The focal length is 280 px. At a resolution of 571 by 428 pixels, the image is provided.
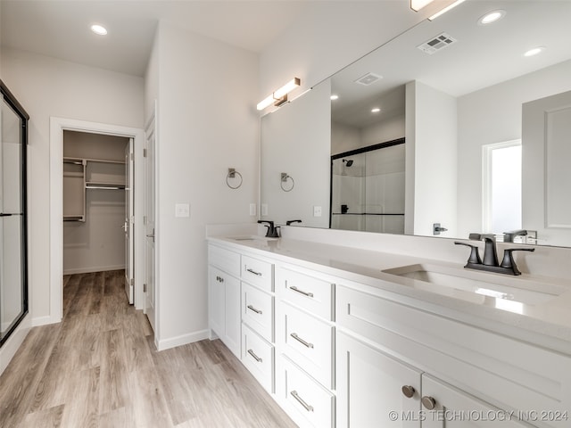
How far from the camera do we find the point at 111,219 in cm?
521

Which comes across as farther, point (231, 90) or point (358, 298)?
point (231, 90)

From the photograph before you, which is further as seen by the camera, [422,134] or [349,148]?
[349,148]

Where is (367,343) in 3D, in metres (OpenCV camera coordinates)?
(0.30, 0.47, 1.02)

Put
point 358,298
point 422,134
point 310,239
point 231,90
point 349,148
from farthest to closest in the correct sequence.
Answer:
point 231,90 > point 310,239 > point 349,148 > point 422,134 > point 358,298

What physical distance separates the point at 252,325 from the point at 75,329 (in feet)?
6.76

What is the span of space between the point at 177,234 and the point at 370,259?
5.27 feet

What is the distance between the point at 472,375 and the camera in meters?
0.73

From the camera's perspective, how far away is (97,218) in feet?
16.7

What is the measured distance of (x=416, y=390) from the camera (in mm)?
856

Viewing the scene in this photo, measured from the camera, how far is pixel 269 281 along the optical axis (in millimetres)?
1587

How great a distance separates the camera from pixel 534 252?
107 centimetres

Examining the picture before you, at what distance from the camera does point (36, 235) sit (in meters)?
2.76

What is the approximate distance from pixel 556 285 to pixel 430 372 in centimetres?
51

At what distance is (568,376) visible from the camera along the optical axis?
573 millimetres

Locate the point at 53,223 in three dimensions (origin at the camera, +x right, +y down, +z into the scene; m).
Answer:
(-2.35, 0.09, 2.82)

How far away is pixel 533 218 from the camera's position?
1.09 metres

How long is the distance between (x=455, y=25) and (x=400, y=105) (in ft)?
1.35

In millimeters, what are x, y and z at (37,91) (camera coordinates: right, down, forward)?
(-2459, -1214, 2768)

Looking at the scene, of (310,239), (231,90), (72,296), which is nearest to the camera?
(310,239)

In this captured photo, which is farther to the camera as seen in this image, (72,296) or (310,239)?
(72,296)

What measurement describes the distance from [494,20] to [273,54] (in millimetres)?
1847

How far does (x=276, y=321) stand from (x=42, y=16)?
296cm
